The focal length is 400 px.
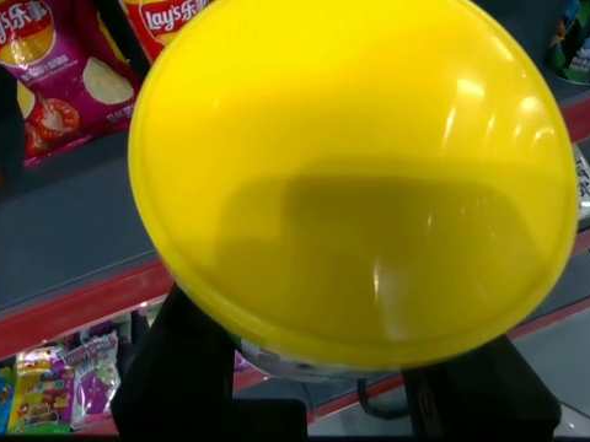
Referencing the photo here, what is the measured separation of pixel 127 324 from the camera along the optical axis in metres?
0.730

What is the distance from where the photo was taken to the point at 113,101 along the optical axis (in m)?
0.407

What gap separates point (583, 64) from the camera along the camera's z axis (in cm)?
36.6

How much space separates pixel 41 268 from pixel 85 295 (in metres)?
0.056

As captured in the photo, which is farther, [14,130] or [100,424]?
[100,424]

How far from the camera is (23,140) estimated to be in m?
0.448

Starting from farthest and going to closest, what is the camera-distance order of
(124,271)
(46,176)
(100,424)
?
(100,424), (46,176), (124,271)

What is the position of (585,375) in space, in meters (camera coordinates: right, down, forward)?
(0.752, 0.400, 1.054)

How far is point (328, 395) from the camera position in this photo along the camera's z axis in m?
1.013

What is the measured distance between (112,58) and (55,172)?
13.5 cm

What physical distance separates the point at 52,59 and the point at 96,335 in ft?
1.714

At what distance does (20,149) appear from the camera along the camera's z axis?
0.443m

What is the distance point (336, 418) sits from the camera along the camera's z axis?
105.7 cm

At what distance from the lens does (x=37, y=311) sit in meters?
0.328

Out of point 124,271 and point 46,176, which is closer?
point 124,271

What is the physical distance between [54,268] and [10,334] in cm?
6.7

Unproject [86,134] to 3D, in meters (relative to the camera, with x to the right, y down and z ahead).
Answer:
(-0.226, -0.094, 0.424)

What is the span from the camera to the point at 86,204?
381 mm

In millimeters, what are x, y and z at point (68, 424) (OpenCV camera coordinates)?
(-381, 342, 645)

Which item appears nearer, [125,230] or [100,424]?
[125,230]

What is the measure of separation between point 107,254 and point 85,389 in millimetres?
450

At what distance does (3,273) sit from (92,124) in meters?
0.172

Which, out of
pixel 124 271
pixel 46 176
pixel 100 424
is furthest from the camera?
pixel 100 424
